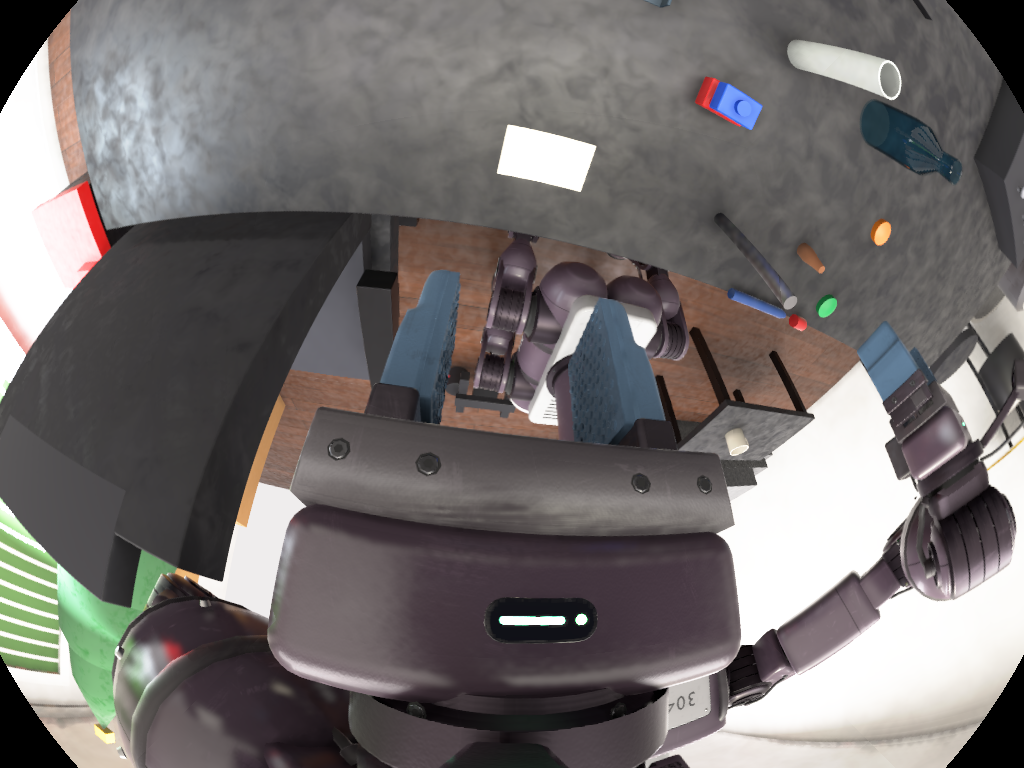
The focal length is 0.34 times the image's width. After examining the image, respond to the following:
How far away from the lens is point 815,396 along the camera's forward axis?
191.6cm

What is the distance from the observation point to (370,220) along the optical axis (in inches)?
20.30

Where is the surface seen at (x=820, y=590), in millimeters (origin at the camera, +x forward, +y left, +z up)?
(1502, -2244, -1502)

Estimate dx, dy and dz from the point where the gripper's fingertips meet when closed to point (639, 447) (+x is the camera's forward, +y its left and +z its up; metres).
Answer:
(-0.055, -0.025, -0.037)

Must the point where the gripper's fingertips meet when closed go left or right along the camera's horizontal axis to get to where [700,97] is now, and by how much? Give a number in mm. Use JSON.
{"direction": "right", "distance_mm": 179}

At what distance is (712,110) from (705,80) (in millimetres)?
34

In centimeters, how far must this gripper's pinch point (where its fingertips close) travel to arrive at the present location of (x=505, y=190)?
27.0

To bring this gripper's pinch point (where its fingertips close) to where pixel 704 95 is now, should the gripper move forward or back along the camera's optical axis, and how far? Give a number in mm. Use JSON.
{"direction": "forward", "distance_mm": 85}

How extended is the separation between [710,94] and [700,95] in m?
0.01

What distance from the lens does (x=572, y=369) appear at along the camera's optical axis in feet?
0.45

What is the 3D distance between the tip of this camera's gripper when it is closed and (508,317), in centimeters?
61.1

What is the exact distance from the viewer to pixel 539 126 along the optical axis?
272 mm

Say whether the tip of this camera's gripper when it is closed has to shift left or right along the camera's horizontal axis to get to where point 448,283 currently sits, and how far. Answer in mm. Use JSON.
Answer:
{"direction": "left", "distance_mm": 23}

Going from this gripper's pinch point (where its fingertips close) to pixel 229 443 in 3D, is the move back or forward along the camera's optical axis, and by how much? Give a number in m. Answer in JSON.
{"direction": "forward", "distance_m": 0.090}

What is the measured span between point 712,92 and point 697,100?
2.1cm

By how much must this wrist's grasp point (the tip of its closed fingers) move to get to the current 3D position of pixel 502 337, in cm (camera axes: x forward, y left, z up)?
(79.5, 2.9, 10.1)

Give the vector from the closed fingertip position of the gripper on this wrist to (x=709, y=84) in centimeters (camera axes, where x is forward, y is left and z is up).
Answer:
(7.4, -18.2, 25.8)

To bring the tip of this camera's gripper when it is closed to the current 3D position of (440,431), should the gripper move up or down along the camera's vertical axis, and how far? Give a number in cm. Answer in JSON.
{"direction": "down", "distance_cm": 3.2}

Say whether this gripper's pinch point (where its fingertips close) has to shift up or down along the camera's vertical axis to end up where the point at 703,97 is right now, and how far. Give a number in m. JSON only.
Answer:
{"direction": "up", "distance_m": 0.250}

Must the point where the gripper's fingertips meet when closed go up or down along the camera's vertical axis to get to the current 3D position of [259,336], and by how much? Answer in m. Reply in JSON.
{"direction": "up", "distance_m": 0.022}
